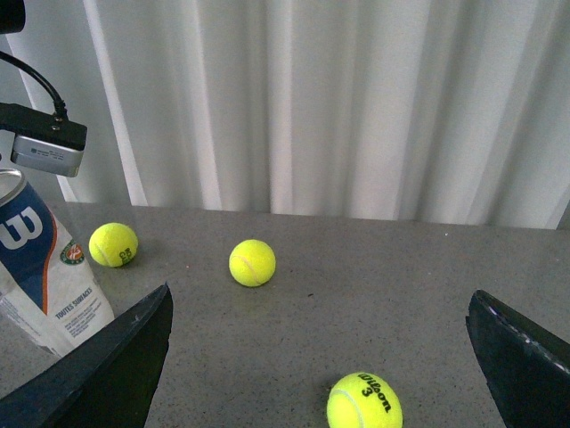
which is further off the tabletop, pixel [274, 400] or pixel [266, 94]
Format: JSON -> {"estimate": "pixel [266, 94]"}
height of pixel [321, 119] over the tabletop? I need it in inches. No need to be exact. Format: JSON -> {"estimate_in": 8}
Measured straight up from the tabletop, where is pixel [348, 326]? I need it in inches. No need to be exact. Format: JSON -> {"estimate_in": 0}
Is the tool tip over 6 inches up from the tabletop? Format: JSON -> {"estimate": true}
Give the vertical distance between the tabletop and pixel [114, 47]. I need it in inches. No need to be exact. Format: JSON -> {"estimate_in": 12}
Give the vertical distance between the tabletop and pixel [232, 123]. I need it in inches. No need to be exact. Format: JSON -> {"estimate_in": 7}
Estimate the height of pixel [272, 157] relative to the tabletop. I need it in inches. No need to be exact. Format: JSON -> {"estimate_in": 5}
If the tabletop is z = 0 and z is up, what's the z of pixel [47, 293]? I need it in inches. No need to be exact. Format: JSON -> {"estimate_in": 6}
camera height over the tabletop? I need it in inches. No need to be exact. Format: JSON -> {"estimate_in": 14}
